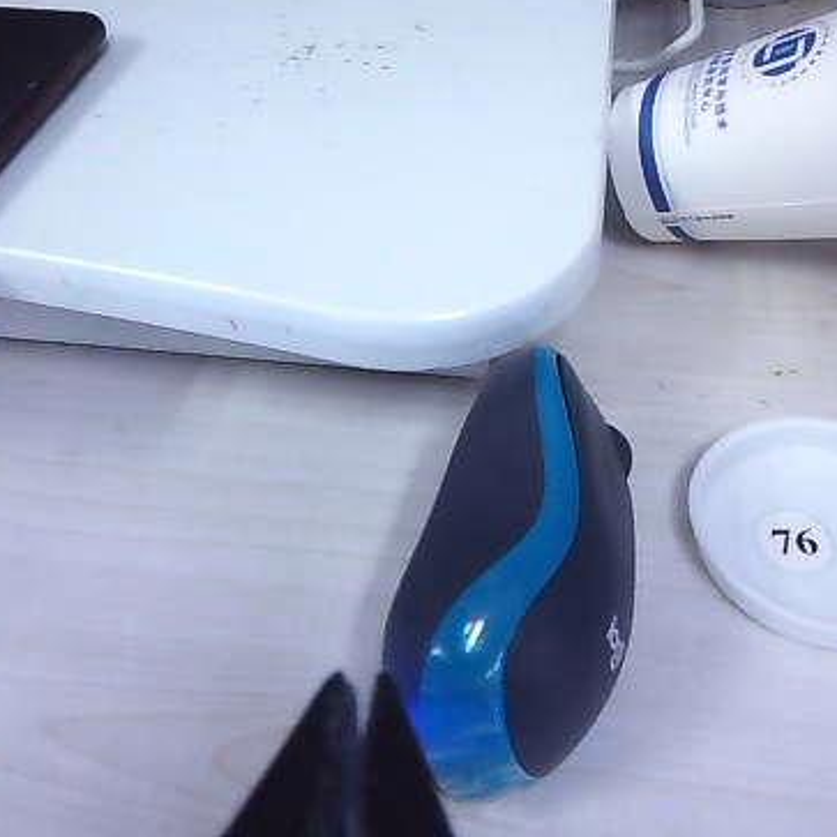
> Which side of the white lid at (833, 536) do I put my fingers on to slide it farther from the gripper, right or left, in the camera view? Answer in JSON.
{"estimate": "left"}
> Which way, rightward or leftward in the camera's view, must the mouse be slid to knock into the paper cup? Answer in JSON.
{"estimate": "rightward"}
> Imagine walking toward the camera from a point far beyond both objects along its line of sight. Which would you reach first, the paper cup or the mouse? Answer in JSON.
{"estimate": "the paper cup"}
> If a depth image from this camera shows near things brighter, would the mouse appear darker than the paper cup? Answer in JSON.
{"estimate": "no"}
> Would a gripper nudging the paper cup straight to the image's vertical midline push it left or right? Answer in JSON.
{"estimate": "left"}
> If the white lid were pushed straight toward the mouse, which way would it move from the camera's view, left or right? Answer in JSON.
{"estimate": "left"}
